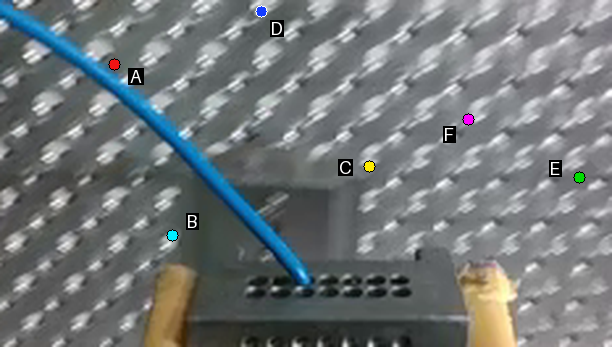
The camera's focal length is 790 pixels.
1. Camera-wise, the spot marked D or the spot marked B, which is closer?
The spot marked D
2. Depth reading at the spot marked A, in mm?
329 mm
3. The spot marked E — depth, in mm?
352 mm
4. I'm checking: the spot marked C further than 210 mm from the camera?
Yes
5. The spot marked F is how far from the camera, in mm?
340 mm
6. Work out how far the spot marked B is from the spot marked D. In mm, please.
114 mm
